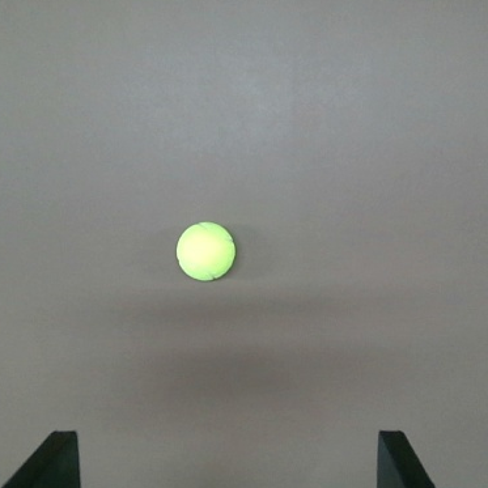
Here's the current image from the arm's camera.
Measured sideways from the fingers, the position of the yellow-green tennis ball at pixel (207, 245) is 2.0 in left.
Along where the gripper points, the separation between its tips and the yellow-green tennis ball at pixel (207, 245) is 15.8 in.
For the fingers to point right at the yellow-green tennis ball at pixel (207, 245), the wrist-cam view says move up.
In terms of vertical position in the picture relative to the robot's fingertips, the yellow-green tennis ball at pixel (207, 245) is further up.
